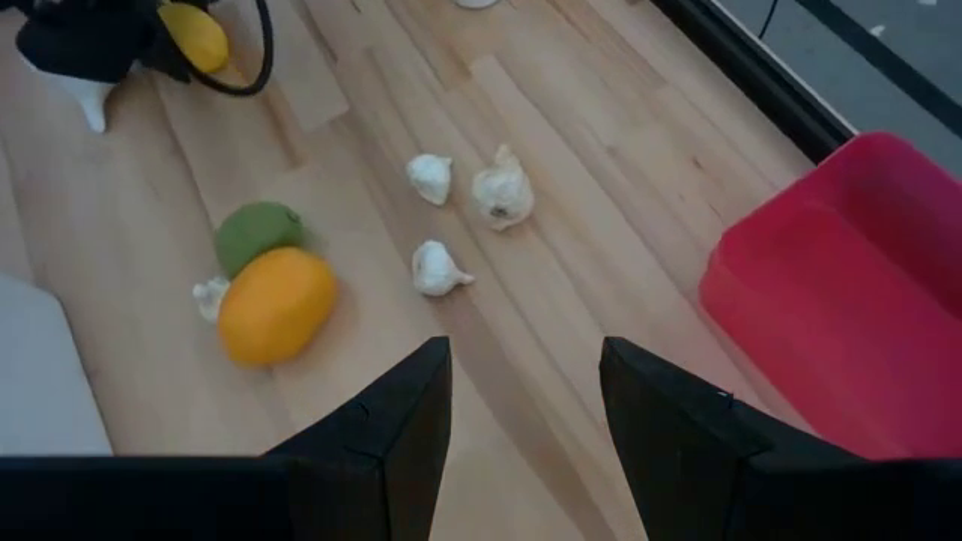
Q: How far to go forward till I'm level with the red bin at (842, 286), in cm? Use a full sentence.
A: The forward offset of the red bin at (842, 286) from the gripper's fingertips along the gripper's axis is 18.3 cm.
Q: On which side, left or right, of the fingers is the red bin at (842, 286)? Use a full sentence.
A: The side of the gripper that the red bin at (842, 286) is on is the right.
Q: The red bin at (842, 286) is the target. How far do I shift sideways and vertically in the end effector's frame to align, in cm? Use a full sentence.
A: The sideways and vertical offset from the gripper's axis to the red bin at (842, 286) is 21.0 cm to the right and 5.7 cm down.
